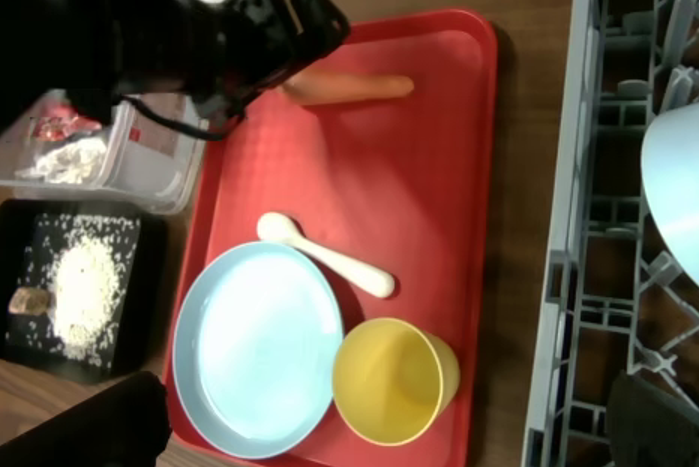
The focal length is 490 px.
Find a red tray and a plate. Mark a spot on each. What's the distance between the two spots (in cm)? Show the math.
Red tray: pixel (371, 168), depth ≈ 44.0 cm
Plate: pixel (258, 337), depth ≈ 44.8 cm
Difference across the image ≈ 18.6 cm
Depth difference = 44.8 - 44.0 = 0.8 cm
Distance = sqrt(difference across the image^2 + depth difference^2) = sqrt(18.6^2 + 0.8^2) = 18.6 cm
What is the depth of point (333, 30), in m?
0.33
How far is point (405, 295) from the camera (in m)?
0.40
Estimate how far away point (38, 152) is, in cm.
64.6
